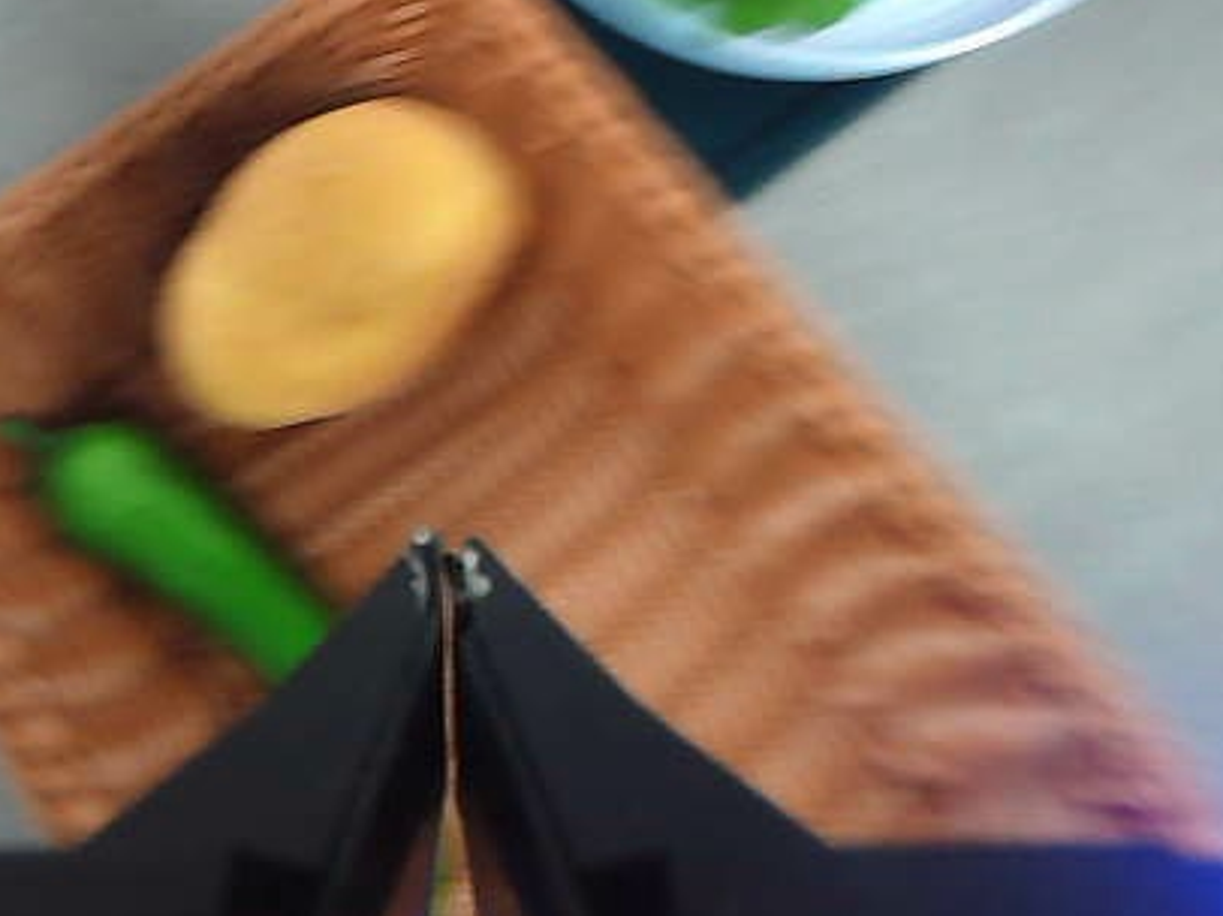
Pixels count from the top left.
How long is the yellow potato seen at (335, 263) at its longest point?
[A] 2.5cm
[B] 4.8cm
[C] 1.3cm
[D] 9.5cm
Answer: D
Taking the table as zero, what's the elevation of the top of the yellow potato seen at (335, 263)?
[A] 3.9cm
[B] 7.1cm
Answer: B
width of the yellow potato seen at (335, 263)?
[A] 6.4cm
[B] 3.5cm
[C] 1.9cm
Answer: A
